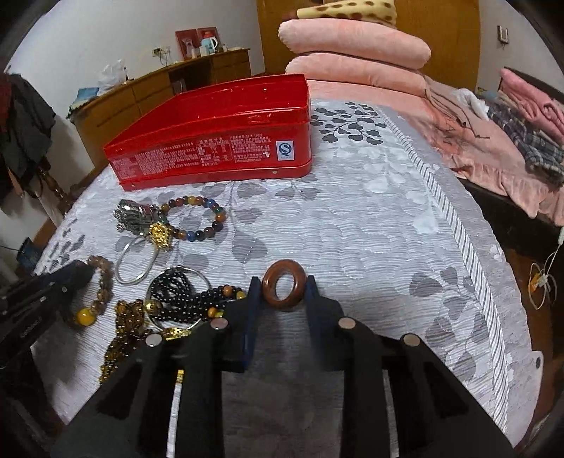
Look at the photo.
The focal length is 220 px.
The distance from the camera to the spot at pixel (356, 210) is 16.7cm.
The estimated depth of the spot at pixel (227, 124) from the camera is 16.4cm.
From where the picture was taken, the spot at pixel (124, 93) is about 99.2cm away.
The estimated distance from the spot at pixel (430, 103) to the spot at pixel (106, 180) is 102.5cm.
